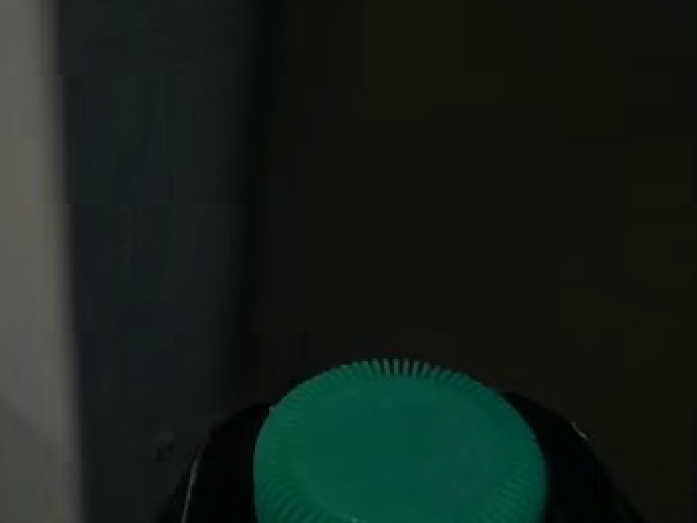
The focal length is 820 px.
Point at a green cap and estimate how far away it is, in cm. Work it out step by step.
Pixel: (399, 477)
Edges: (257, 516), (542, 516)
Size in pixels = 542 - 257 = 285 px
Actual size ≈ 2.6 cm
Depth = focal length * actual size / size in pixels = 820 * 2.6 / 285 = 7.5 cm
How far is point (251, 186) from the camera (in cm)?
54.6
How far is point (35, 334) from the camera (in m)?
0.527
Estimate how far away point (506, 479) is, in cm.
7.4
